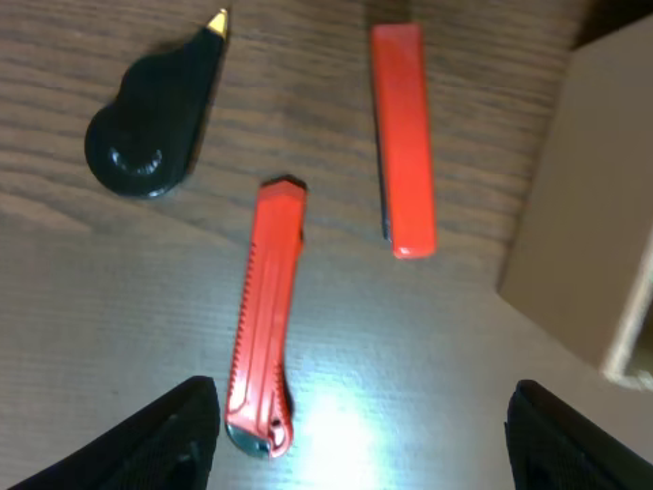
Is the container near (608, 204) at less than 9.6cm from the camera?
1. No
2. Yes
1
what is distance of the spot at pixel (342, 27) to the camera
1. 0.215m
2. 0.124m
1
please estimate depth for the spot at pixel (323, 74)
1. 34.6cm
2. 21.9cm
2
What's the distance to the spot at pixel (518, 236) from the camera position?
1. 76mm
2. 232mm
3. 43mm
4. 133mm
2
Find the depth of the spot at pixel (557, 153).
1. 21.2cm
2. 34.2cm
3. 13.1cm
1
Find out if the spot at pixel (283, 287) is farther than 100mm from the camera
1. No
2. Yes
2
